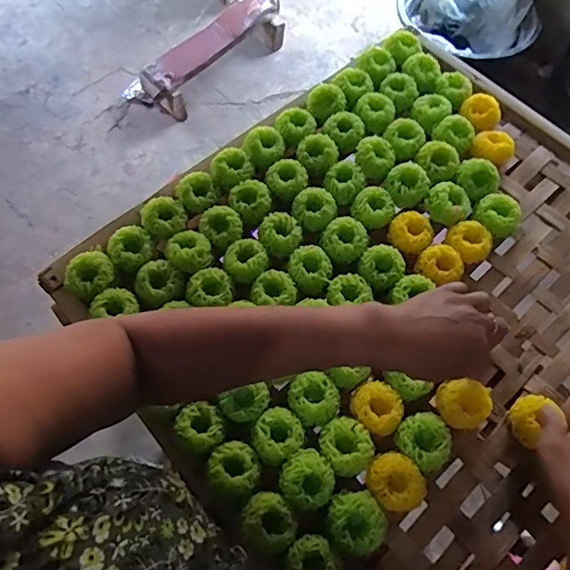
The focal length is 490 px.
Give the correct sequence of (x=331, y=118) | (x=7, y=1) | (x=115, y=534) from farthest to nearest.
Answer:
(x=7, y=1)
(x=331, y=118)
(x=115, y=534)

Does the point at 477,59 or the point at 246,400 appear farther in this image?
the point at 477,59

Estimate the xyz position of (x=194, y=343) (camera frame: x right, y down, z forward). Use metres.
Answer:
(-0.071, 0.046, 0.384)

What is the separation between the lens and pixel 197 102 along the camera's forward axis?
76.97 inches

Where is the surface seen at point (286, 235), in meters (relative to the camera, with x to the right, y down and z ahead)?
(0.001, -0.055, 0.552)

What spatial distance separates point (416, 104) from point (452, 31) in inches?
60.85

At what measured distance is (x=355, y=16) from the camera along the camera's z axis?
2222 mm

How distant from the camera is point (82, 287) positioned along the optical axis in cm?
51.4

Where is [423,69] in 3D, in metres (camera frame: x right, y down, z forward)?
(0.184, -0.287, 0.653)

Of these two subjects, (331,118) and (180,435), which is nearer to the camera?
(180,435)

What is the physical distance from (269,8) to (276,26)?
89 mm

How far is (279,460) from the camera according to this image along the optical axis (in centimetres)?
45.4

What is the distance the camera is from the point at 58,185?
1797mm

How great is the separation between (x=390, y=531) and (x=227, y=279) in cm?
29.0

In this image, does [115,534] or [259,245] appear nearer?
[115,534]

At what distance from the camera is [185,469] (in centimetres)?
44.8

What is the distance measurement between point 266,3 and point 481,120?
164.6cm

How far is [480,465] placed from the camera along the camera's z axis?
475mm

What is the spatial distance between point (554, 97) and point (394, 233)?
193.0 centimetres

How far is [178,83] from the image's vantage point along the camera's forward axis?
72.58 inches

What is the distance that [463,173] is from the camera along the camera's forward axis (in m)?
0.583

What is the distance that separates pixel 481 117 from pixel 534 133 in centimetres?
8.4

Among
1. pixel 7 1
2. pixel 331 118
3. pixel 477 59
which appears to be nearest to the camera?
pixel 331 118
